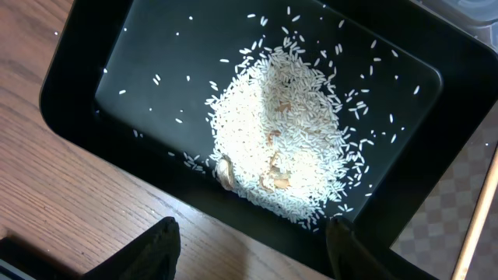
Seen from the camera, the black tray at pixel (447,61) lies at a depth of 18 centimetres.
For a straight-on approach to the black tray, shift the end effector 14 centimetres right and 4 centimetres up.
